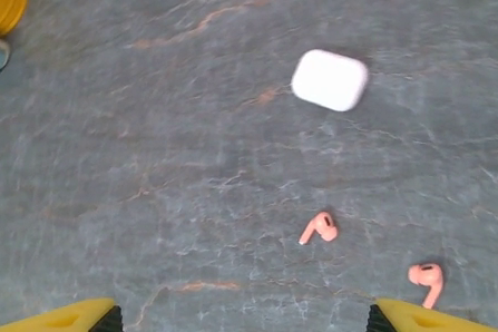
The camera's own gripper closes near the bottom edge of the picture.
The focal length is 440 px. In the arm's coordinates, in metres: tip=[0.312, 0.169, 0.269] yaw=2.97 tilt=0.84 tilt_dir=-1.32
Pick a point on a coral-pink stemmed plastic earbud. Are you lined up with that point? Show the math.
Coral-pink stemmed plastic earbud: at (321, 224)
Where the gripper would land if lowered straight down: (386, 295)
Offset right in the picture ≈ -0.042 m
Offset up in the picture ≈ 0.052 m
Picture right, in the arm's axes = (cos(yaw), sin(yaw)) = (cos(2.97), sin(2.97)) = (-0.985, 0.171)
Picture up, in the arm's axes = (-sin(yaw), cos(yaw)) = (-0.171, -0.985)
Move = offset right · picture right + offset up · picture up = -0.042 · (-0.985, 0.171) + 0.052 · (-0.171, -0.985) = (0.032, -0.058) m
New position = tip + move = (0.312, 0.169) + (0.032, -0.058) = (0.344, 0.111) m
Distance to move = √(0.032² + (-0.058)²) = 0.066 m
Lined up (within 0.02 m)? 0.066 ≥ 0.02, so no
